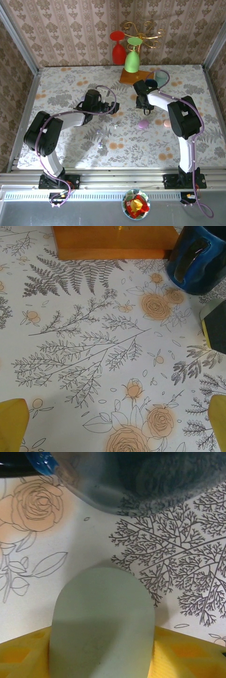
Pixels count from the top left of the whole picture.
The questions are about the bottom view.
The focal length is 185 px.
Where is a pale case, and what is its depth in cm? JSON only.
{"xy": [101, 612], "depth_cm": 7.0}
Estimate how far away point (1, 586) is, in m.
0.09
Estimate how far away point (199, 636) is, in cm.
9.6
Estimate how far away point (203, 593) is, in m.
0.10
